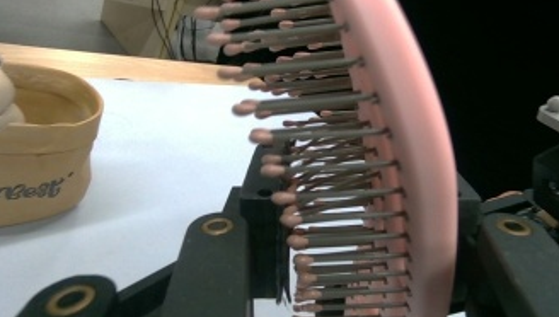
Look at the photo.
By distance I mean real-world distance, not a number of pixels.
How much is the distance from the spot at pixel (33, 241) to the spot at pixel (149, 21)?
about 157cm

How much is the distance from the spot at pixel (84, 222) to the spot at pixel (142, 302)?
about 22cm

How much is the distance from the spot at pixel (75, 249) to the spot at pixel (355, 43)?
about 24cm

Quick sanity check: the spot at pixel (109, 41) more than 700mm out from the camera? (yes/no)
yes

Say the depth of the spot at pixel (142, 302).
about 7cm

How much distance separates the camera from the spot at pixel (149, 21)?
about 161cm

